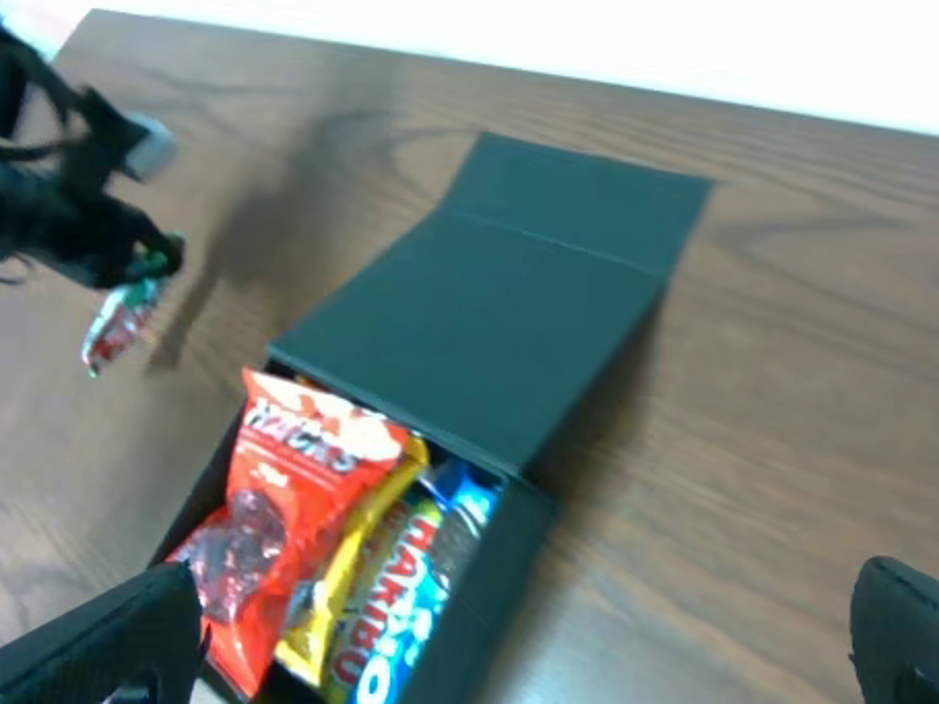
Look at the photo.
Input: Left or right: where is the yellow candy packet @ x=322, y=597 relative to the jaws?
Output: Pretty sure it's left.
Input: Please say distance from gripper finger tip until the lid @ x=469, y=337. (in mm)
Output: 334 mm, roughly.
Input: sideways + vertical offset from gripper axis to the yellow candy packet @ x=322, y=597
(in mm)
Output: The gripper should go 114 mm left and 212 mm down.
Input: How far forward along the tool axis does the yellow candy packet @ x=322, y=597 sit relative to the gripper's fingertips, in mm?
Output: It's 226 mm.
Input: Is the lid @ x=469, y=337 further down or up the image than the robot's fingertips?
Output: The lid @ x=469, y=337 is further up in the image.
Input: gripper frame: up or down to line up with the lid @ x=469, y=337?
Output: In gripper coordinates, the vertical direction toward the lid @ x=469, y=337 is down.
